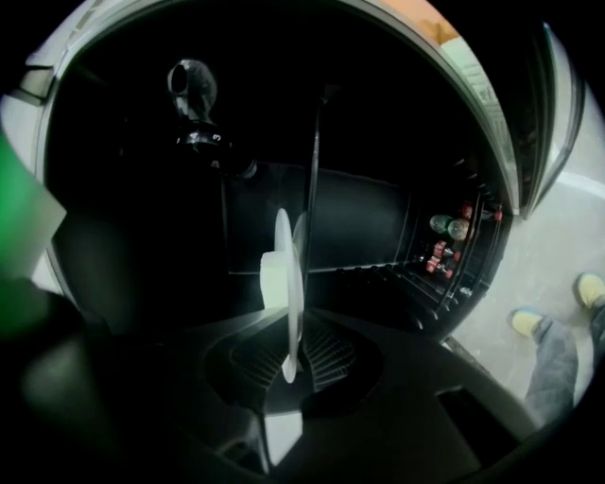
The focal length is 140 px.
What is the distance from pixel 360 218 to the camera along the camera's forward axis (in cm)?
36.0

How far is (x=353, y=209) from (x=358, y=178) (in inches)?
3.11

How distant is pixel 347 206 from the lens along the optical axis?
342 millimetres

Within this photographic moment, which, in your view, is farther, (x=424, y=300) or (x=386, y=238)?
(x=386, y=238)

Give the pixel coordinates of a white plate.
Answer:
(294, 295)

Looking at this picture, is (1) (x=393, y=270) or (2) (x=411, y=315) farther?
(1) (x=393, y=270)

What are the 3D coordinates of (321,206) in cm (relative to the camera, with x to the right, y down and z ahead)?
(4.6, -8.0, 33.3)

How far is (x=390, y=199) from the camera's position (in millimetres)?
355

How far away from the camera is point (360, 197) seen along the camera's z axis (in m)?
0.339

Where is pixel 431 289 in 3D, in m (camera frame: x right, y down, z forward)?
(0.369, 0.142, 0.314)

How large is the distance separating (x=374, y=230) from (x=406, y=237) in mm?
142

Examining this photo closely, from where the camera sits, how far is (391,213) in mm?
370

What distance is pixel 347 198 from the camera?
33.5 centimetres

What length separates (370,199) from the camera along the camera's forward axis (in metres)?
0.345

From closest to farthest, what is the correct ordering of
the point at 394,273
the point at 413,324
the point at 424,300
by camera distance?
the point at 413,324 → the point at 424,300 → the point at 394,273

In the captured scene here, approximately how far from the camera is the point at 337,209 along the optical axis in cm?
34.2

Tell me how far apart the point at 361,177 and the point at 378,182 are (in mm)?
54

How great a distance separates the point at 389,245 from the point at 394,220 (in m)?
0.079
